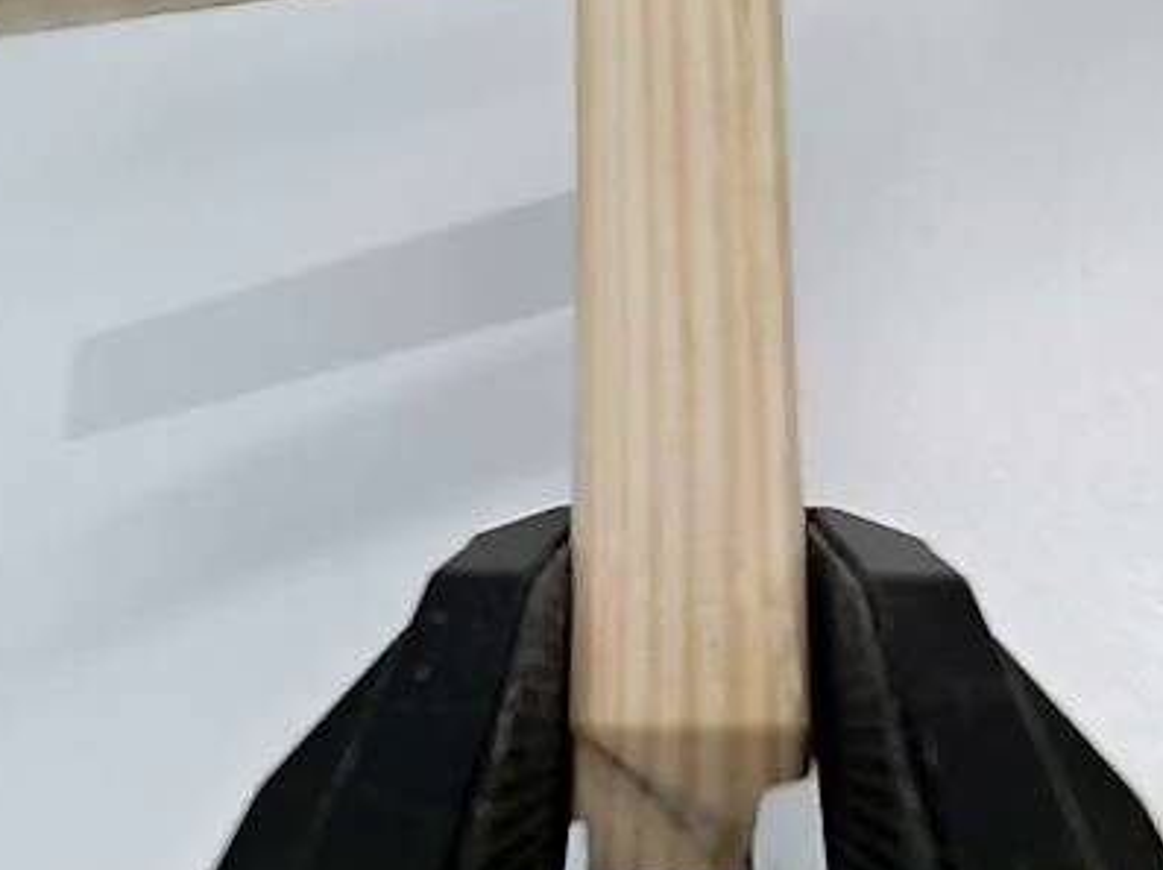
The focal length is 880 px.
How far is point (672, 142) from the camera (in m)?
0.094
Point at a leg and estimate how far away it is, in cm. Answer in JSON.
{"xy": [686, 224], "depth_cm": 9.1}
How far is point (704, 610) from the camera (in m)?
0.080
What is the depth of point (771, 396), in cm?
8.6
